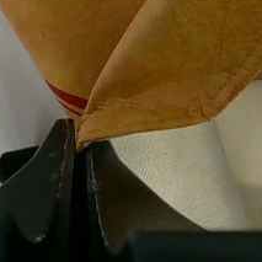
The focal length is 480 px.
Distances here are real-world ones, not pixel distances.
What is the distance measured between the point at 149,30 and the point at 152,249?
0.080 m

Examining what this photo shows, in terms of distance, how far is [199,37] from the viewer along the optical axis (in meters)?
0.105

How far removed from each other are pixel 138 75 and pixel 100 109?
0.013m

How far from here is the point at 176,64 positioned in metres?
0.110

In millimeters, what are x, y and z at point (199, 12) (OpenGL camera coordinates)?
(15, 25, -102)

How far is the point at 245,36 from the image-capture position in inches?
3.99

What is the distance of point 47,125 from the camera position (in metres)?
0.302

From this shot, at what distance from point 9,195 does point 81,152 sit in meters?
0.031

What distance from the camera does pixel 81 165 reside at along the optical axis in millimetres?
110

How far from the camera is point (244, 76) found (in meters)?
0.105

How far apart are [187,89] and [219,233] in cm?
7.8

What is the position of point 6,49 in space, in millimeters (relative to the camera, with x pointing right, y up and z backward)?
(-77, 50, -290)

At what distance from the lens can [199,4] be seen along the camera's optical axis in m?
0.101

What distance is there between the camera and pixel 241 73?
10.5 cm

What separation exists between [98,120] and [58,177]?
0.90 inches

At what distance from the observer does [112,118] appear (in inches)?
4.55

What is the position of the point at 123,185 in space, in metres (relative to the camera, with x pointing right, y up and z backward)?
(-0.002, -0.010, -0.095)
